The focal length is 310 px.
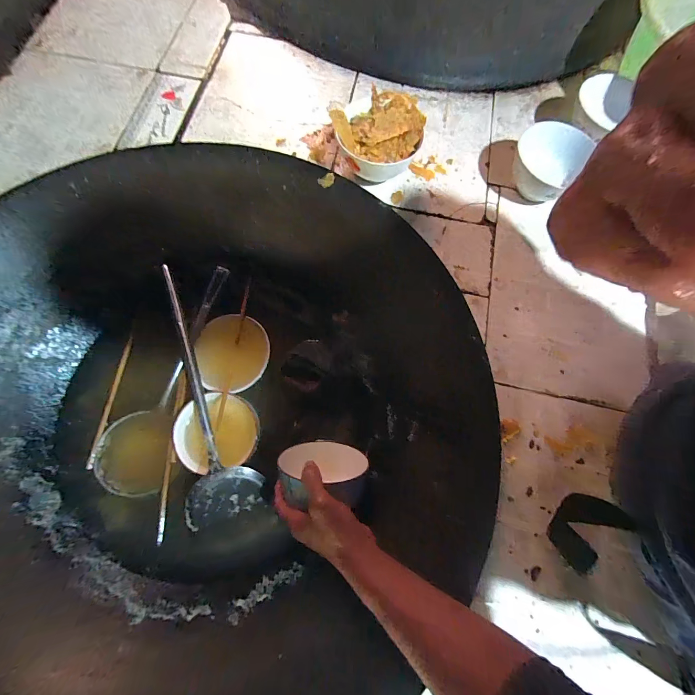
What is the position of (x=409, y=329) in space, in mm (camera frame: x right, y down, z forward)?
(101, -30, 508)

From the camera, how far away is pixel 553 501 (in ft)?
1.220

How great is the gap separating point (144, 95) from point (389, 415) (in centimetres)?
68.1

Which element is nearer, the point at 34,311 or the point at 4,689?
the point at 4,689

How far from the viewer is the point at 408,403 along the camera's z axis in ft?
1.587

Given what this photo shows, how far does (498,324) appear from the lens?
1.444ft

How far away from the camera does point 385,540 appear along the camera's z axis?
1.244ft

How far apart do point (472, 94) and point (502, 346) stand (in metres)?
0.475

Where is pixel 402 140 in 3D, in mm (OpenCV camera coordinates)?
(79, -298, 445)

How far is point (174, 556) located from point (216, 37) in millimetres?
897

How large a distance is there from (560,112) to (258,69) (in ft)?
1.836

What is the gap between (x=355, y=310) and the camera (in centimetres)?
53.6

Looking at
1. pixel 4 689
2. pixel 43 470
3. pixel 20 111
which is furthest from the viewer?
pixel 20 111

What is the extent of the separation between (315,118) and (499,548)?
68.7cm

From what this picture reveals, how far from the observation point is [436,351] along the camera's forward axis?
19.20 inches

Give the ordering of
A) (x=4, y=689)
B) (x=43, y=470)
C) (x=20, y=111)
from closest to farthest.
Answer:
(x=4, y=689) → (x=43, y=470) → (x=20, y=111)

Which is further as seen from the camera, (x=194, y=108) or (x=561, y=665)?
(x=194, y=108)

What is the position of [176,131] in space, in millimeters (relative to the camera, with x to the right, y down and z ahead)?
(-283, -357, 510)

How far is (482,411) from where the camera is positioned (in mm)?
438

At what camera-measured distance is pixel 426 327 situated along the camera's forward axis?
0.497 meters

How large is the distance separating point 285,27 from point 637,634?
102.8cm

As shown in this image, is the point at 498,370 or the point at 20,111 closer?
the point at 498,370

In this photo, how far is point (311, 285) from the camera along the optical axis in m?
0.553
